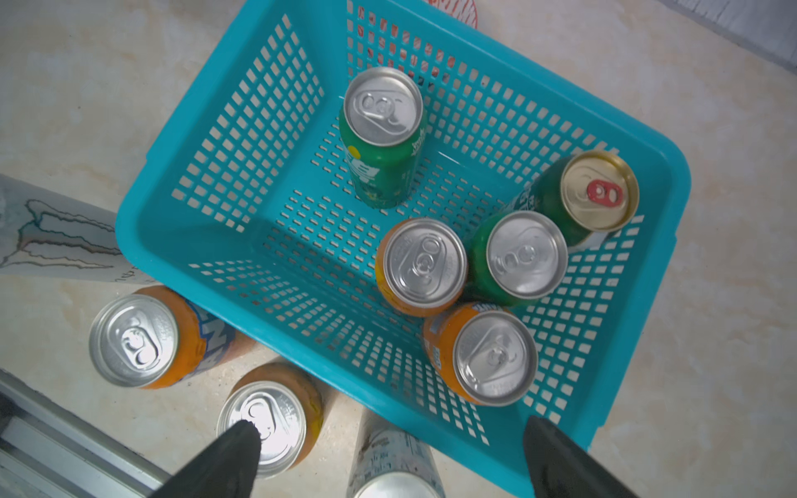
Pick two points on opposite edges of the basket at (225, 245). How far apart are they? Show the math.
Actual size ≈ 35.3 cm
Edges: (195, 80), (636, 343)
Apparent size = √((636 − 195)² + (343 − 80)²) = 513 px
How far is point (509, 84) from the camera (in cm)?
22.1
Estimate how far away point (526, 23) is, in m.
0.330
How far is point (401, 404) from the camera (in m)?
0.184
